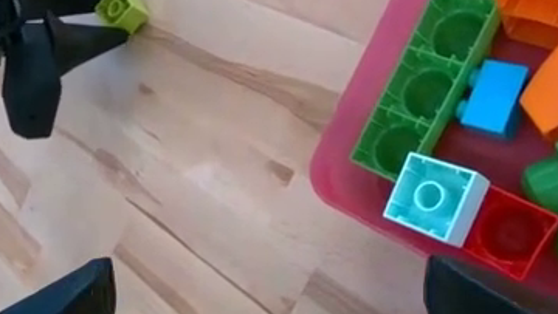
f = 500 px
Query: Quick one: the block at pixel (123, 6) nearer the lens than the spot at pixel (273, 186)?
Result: Nope.
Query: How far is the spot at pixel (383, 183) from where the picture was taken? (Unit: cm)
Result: About 29.3 cm.
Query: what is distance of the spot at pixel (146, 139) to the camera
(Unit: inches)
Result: About 15.5 in.
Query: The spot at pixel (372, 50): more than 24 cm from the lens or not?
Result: Yep.
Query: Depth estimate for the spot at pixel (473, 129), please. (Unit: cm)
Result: About 25.4 cm.
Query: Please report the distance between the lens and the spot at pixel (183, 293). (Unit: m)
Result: About 0.352 m.
